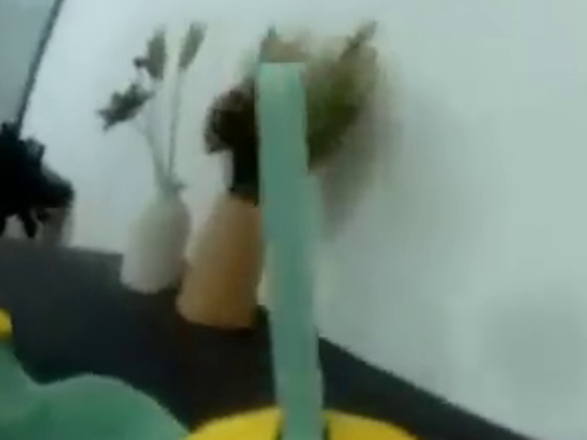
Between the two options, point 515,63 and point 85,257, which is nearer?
point 515,63

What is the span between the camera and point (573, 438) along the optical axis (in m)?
0.29

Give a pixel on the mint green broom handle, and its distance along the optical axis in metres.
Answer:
(283, 227), 0.083 metres

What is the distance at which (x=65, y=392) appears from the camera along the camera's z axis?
17.2 cm

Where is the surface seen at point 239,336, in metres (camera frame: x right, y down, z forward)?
(-0.057, 0.122, 0.430)

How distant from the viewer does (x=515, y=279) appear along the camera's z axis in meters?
0.36

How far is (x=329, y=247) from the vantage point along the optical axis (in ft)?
1.68

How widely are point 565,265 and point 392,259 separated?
18.8cm

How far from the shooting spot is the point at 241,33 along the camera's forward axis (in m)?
0.69

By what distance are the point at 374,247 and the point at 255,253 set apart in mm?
135

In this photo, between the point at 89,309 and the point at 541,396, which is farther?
the point at 89,309

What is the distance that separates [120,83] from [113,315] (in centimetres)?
83.1

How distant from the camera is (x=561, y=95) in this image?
0.34 m

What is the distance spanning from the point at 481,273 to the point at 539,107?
17.5cm

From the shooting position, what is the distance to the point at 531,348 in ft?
1.11

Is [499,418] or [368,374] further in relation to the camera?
[368,374]

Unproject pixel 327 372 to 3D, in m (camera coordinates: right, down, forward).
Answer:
(0.033, 0.150, 0.398)

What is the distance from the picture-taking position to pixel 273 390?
332 mm
